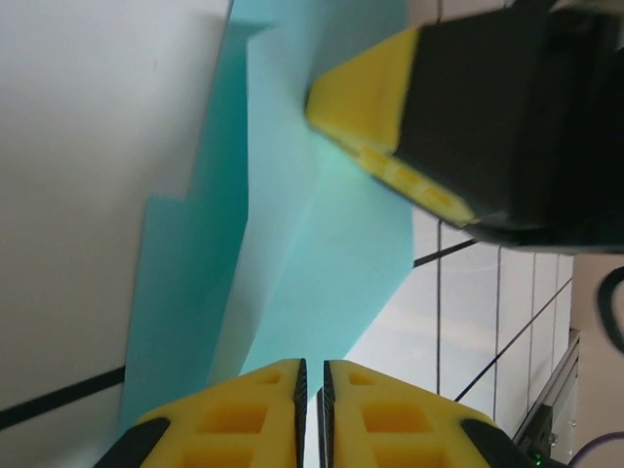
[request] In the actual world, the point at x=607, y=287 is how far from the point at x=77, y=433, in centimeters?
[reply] 15.6 cm
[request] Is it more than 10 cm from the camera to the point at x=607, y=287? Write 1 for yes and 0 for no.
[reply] 1
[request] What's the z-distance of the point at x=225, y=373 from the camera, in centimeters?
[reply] Maybe 11.4 cm.
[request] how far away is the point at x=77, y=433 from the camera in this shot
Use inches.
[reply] Roughly 3.4 in.
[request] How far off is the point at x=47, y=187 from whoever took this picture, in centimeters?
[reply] Maybe 7.9 cm.
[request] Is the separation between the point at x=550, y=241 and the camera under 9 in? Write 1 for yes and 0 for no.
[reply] 1
